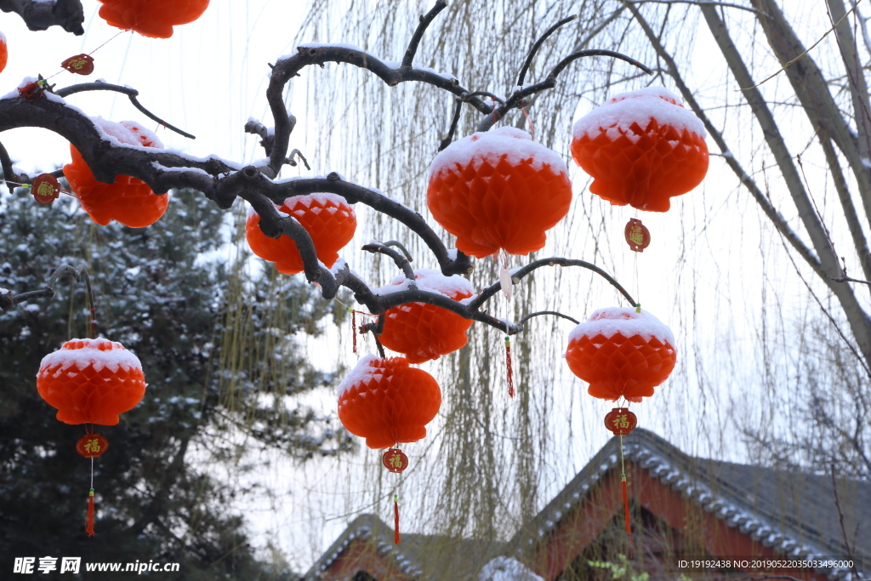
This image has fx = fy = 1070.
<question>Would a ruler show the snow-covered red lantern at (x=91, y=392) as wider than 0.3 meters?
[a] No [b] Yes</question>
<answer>[a] No</answer>
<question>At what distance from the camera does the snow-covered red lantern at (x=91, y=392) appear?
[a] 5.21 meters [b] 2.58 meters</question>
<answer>[b] 2.58 meters</answer>
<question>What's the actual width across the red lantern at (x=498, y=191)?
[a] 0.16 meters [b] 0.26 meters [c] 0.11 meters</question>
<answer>[b] 0.26 meters</answer>
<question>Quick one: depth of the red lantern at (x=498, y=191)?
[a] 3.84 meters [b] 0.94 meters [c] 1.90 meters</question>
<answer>[c] 1.90 meters</answer>
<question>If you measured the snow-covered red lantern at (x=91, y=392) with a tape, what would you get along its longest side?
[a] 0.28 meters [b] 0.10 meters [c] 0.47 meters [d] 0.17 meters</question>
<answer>[c] 0.47 meters</answer>
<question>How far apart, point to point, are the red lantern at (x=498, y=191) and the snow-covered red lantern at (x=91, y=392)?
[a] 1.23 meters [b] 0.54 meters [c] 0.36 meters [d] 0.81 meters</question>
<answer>[a] 1.23 meters</answer>
